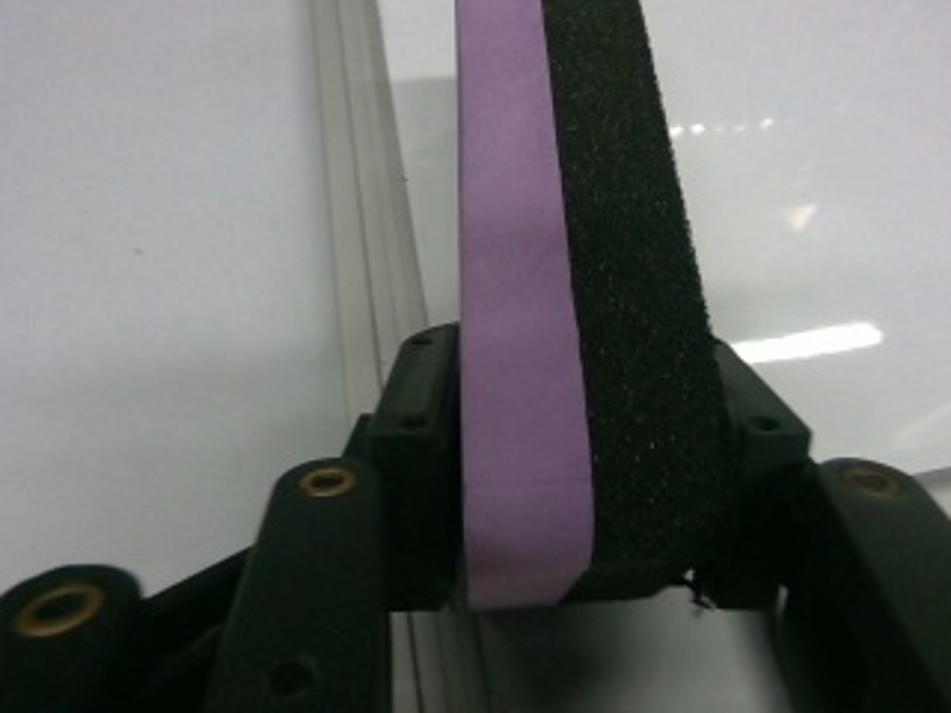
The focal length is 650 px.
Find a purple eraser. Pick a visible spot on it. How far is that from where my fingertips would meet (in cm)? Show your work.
Where the fingertips would meet: at (554, 400), depth ≈ 11.4 cm
Purple eraser: at (527, 447), depth ≈ 7.1 cm
Ahead = object depth - fingertip depth = 7.1 - 11.4 = -4.3 cm
Right of the fingertips ≈ -0.6 cm
Down from the fingertips ≈ 0.2 cm
Straight-line distance = sqrt(ahead^2 + right^2 + down^2) = sqrt((-4.3)^2 + (-0.6)^2 + 0.2^2) = 4.3 cm
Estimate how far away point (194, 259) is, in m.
0.148
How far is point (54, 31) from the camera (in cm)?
18.3
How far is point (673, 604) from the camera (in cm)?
10.2
